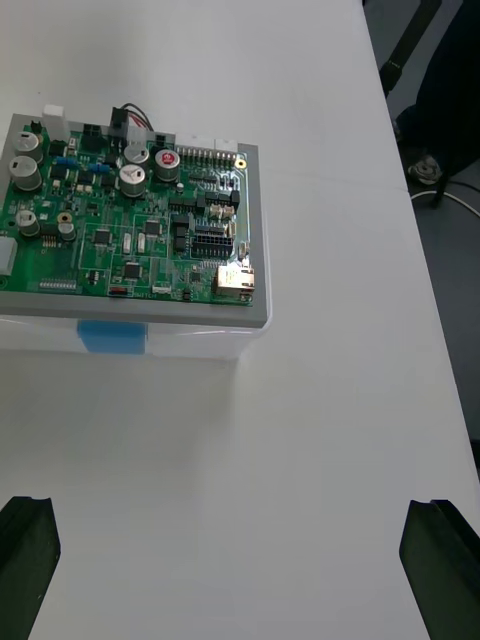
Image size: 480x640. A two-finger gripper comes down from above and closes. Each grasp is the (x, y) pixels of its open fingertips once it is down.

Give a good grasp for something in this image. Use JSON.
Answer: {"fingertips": [[232, 260], [232, 310]]}

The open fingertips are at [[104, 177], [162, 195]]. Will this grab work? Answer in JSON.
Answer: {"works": true}

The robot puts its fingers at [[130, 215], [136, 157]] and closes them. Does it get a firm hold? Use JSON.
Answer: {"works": false, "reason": "blocked"}

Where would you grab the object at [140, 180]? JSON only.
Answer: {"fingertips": [[99, 172], [168, 198]]}

